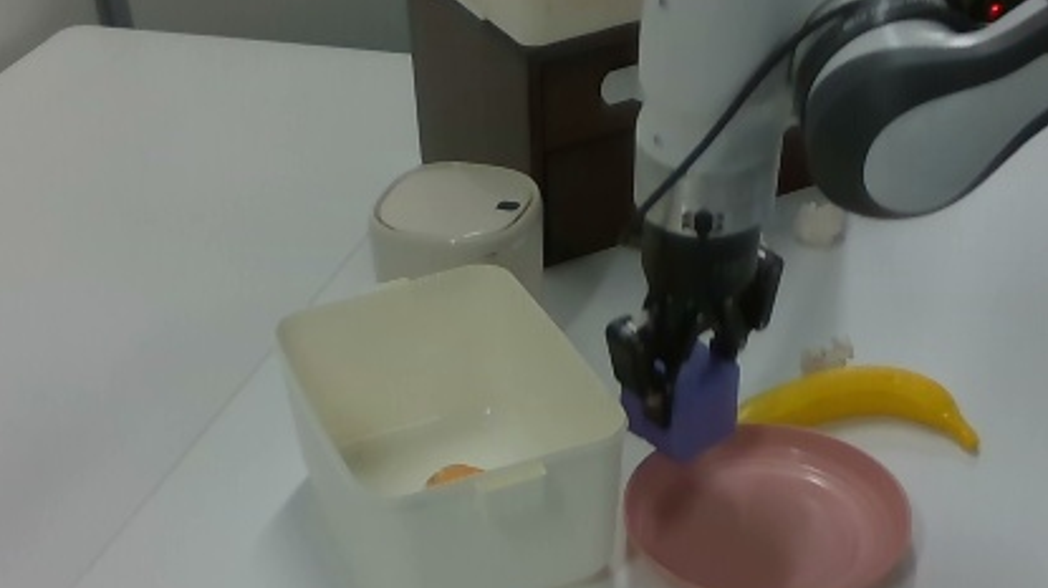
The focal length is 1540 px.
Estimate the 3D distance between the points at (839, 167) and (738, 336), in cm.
25.3
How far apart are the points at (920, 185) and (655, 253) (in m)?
0.20
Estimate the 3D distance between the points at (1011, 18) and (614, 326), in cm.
31.2
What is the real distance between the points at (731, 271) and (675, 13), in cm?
18.4
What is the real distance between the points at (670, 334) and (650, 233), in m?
0.08
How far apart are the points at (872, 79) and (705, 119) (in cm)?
10.9
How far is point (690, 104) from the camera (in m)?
0.86
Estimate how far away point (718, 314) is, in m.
1.02
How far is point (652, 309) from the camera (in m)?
0.99
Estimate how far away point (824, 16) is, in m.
0.85
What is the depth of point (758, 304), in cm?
105.0
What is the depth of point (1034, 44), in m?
0.77
